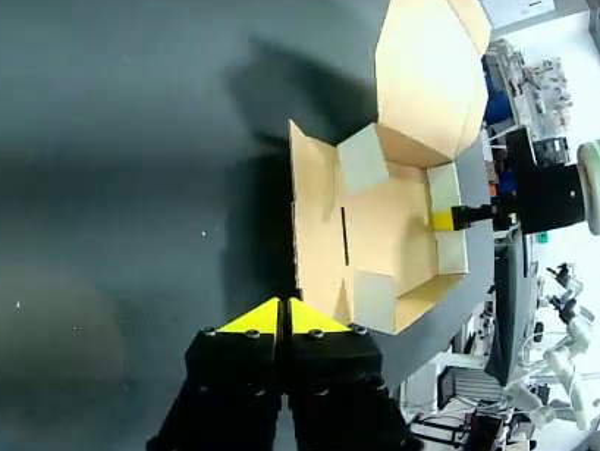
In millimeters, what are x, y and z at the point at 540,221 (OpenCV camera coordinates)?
(239, 4, 240)

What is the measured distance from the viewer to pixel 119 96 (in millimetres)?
124

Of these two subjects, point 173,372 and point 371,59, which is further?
point 371,59

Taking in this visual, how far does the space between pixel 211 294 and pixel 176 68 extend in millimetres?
125

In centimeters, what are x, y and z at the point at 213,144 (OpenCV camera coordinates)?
(-4.8, -4.4, 16.1)

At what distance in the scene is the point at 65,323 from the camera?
0.102 meters

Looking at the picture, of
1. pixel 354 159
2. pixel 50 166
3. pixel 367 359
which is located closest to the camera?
pixel 367 359

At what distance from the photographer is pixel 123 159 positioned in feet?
0.415

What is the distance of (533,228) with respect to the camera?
0.247m

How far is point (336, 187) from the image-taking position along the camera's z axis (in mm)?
222

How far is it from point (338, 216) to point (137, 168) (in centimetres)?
14.0

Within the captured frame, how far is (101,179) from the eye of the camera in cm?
11.9

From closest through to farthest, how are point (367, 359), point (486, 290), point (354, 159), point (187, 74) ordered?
point (367, 359)
point (187, 74)
point (354, 159)
point (486, 290)

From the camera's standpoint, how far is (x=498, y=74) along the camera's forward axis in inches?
136.38

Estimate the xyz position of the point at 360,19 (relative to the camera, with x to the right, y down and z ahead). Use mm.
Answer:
(73, -235, 298)

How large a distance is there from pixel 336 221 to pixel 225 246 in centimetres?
8.9

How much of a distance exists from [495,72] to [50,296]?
504.3 cm

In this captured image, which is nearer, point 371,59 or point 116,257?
point 116,257

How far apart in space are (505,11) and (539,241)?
126.62 inches

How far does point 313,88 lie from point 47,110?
186 mm

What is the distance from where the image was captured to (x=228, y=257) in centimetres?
16.4

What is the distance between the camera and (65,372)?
97 millimetres

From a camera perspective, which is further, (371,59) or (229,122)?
(371,59)
